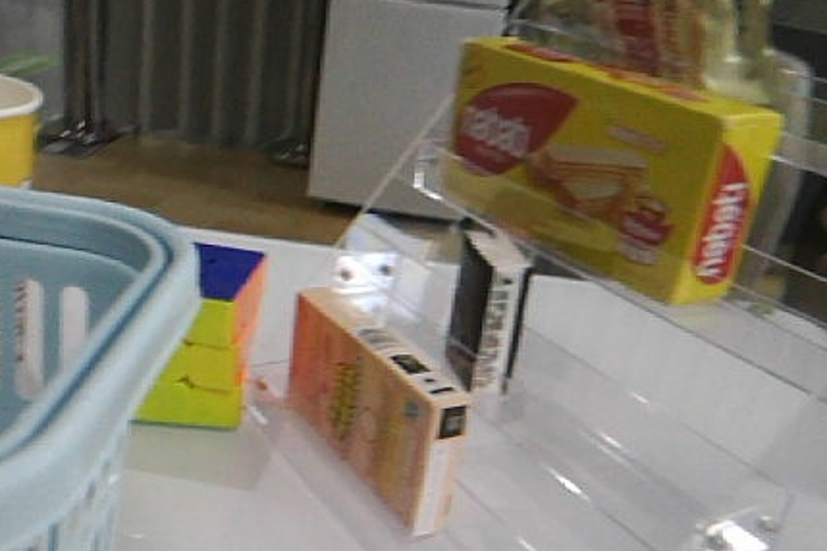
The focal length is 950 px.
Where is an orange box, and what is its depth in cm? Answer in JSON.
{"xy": [631, 170], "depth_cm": 45.6}
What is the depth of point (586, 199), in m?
0.484
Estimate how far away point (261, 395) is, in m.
0.623
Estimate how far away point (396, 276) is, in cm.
62.2
